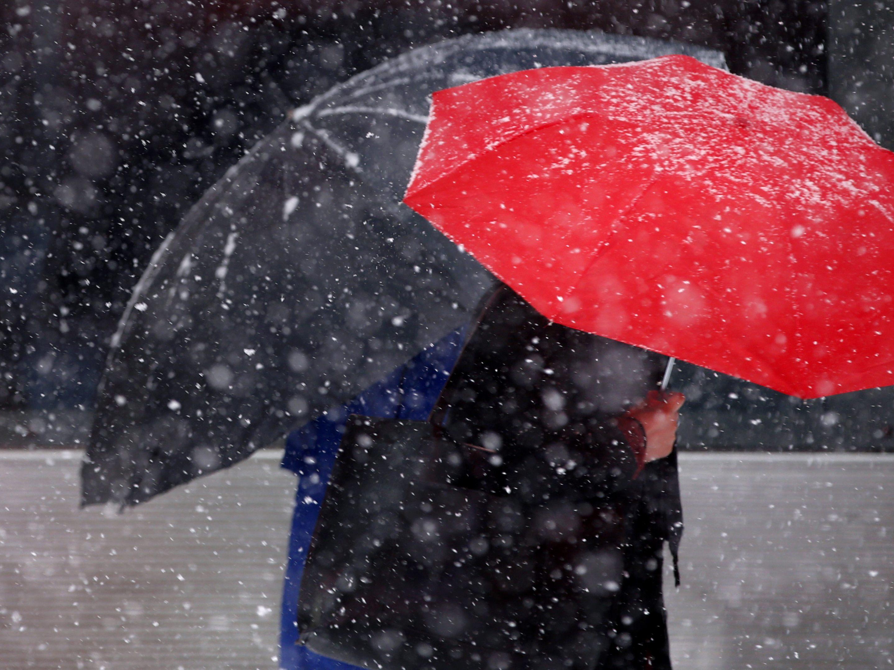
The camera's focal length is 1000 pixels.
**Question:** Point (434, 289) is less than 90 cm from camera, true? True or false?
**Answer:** false

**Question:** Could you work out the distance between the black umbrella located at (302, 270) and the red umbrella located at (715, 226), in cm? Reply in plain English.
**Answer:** It's about 68 cm.

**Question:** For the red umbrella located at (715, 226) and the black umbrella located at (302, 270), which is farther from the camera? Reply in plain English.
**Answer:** My answer is the black umbrella.

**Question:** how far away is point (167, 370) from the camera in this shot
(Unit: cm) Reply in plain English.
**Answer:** I'd estimate 158 cm.

